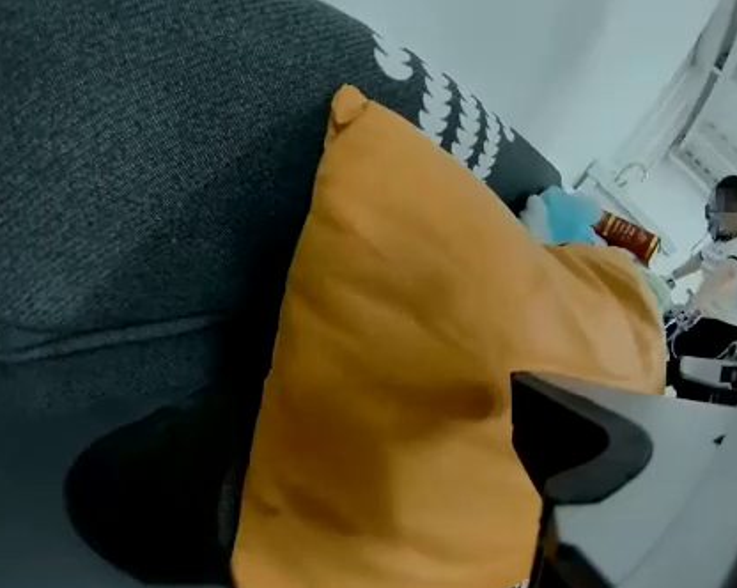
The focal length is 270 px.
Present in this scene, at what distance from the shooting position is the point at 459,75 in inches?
11.82

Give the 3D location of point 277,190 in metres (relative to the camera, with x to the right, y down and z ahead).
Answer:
(-0.075, -0.083, 0.200)

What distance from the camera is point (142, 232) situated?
0.160 m

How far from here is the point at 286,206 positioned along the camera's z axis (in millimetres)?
215

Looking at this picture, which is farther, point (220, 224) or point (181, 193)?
point (220, 224)

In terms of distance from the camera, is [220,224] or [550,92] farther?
[550,92]

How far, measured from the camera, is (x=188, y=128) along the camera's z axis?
133mm

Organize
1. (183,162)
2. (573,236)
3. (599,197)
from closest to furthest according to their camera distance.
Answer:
1. (183,162)
2. (573,236)
3. (599,197)

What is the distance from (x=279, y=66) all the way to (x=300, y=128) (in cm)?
4.8

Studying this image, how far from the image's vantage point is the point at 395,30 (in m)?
0.216

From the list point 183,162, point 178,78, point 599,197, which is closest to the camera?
point 178,78

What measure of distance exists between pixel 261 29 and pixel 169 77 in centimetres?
6.6

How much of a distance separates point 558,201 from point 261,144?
509 millimetres

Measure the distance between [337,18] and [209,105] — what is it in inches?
4.65

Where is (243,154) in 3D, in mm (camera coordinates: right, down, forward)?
(-91, -97, 165)

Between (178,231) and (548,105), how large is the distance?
0.724m

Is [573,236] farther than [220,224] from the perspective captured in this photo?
Yes

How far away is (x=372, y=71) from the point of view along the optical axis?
0.175 meters

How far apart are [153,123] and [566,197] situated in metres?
0.587

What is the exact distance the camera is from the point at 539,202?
1.483 ft

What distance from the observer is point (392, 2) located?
18.4 centimetres

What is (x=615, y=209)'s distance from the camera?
0.863 m

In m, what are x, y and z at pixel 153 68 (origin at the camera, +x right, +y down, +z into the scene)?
(-0.128, -0.124, 0.096)
